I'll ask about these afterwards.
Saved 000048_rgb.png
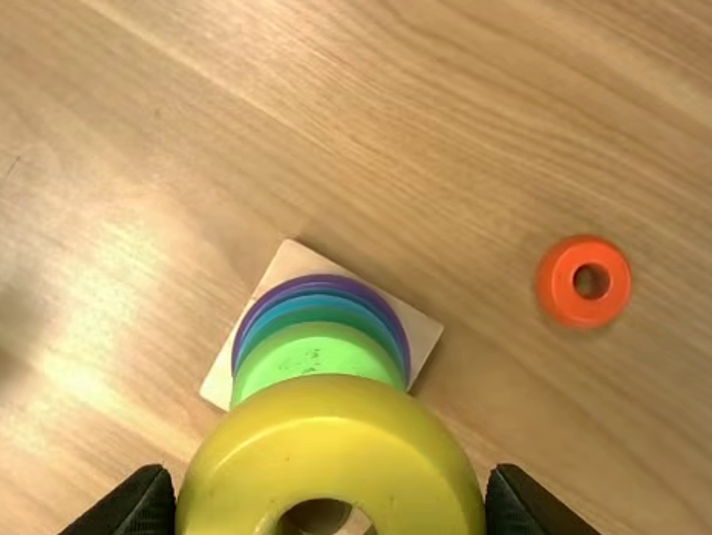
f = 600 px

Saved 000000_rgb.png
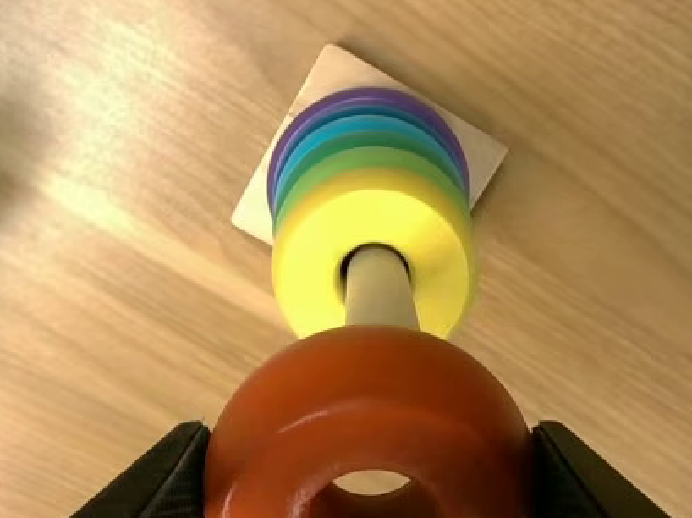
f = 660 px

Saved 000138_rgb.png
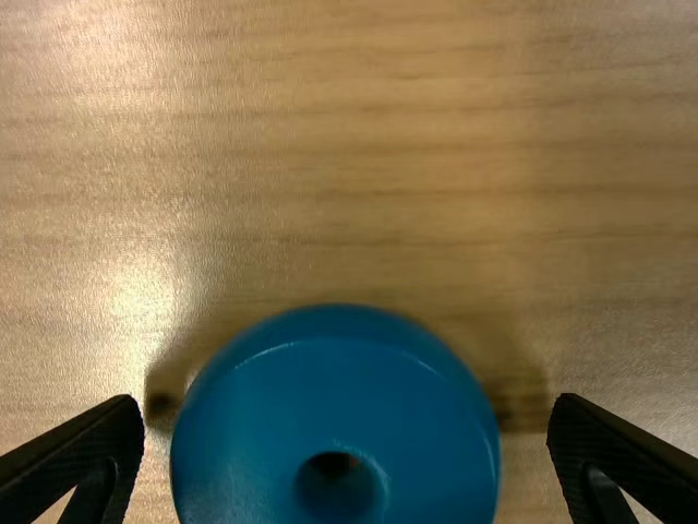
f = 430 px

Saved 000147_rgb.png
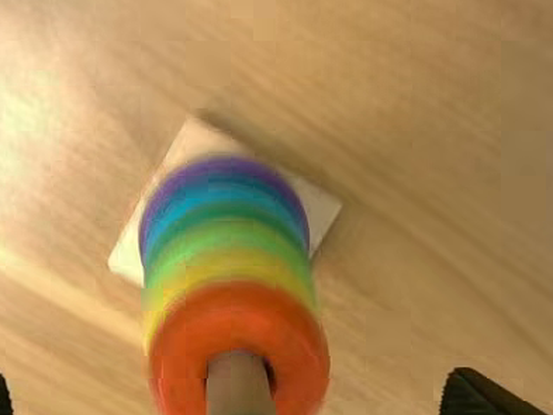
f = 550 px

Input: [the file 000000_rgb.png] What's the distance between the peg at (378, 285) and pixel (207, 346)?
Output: Approximately 7.5 in.
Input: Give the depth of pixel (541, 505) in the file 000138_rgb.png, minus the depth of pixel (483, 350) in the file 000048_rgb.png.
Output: -7.6 in.
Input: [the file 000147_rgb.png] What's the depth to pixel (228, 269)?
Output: Approximately 5.7 in.
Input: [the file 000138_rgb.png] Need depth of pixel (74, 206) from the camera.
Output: Approximately 3.7 in.
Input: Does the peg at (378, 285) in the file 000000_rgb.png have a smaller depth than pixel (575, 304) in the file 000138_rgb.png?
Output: No.
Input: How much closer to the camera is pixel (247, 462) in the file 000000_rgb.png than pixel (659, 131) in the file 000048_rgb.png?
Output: 8.6 in.
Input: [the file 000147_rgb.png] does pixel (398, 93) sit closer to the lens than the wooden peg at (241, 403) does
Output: No.
